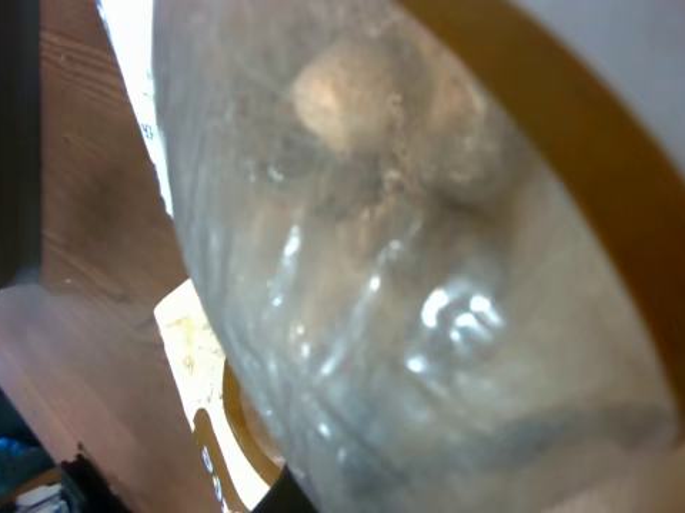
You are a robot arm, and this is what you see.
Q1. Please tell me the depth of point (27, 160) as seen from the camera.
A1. 40.5 centimetres.

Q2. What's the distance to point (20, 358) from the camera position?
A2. 52.2 centimetres.

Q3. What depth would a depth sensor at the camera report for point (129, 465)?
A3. 39.5 centimetres.

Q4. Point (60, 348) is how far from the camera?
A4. 44.5 centimetres.

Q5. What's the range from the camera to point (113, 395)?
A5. 39.2 centimetres.

